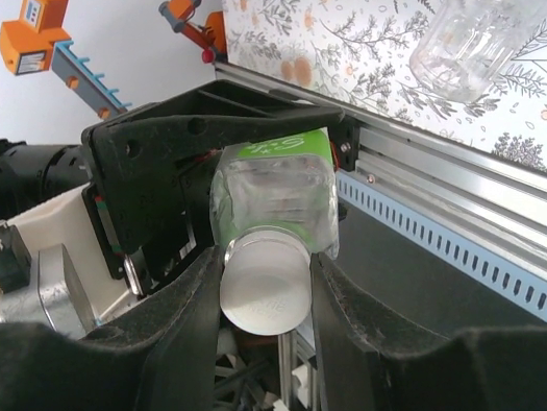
- Give me the range from the camera to the point at x=376, y=9.
- 16.3 inches
- Tell me by how much the point at x=515, y=213 is farther from the camera than the point at x=123, y=119.
- 7.2 inches
- distance camera the point at x=134, y=216
- 7.5 inches
- What is the Euclidean distance between the point at x=515, y=213 and the point at x=314, y=263?
- 11.8 inches
- How far off is the point at x=234, y=130 from whoever took this picture?
- 7.7 inches
- Estimate how far from the lens the point at x=314, y=263 is.
- 5.2 inches
